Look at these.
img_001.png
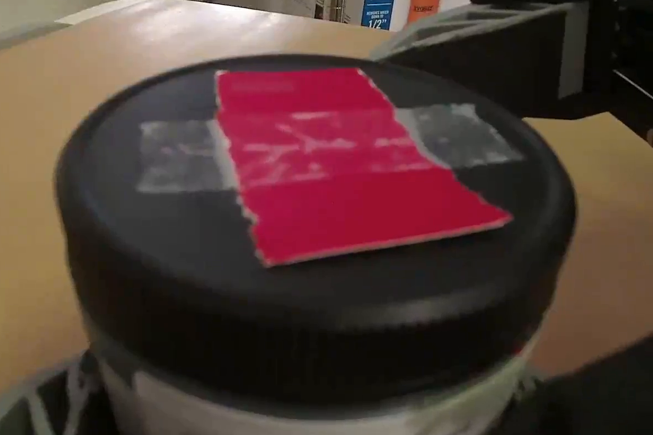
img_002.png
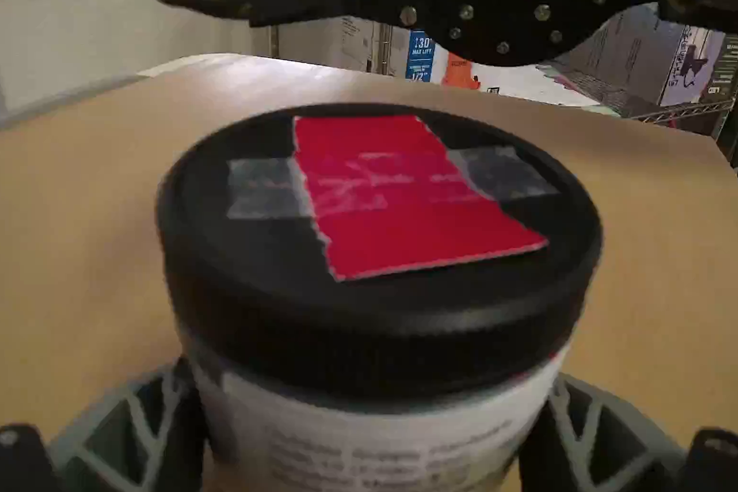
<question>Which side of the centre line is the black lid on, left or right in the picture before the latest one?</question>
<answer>left</answer>
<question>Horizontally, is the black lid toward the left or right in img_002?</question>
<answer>left</answer>
